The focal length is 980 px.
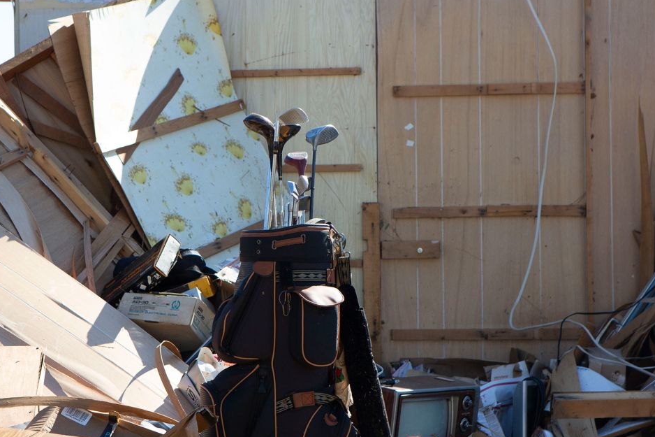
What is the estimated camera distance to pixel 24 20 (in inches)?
275

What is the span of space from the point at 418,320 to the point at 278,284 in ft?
9.64

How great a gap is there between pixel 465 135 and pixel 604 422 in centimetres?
233

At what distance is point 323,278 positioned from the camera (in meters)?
4.21

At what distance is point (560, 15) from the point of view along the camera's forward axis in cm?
710

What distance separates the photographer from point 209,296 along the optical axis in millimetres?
5774

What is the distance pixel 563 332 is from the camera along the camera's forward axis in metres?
6.92

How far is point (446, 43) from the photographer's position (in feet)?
23.3

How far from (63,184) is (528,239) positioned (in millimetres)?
3245

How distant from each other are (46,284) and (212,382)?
1482 millimetres

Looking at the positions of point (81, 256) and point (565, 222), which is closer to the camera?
point (81, 256)

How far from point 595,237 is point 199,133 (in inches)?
112

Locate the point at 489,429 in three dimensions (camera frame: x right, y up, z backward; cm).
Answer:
(91, -119, -557)

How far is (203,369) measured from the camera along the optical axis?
16.2 ft

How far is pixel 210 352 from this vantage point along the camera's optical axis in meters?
5.09

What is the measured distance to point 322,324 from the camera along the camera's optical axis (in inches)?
161

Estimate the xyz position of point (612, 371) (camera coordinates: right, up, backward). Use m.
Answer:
(1.71, -0.92, -6.00)

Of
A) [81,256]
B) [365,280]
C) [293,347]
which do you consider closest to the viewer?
[293,347]

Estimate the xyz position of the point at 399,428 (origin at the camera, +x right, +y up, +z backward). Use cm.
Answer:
(38, -110, -514)

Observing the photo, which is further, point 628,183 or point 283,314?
point 628,183

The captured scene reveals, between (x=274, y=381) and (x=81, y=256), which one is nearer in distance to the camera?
(x=274, y=381)

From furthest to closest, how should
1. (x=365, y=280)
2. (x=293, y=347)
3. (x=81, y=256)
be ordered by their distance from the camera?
(x=365, y=280) > (x=81, y=256) > (x=293, y=347)

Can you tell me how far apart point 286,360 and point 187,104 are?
302 cm
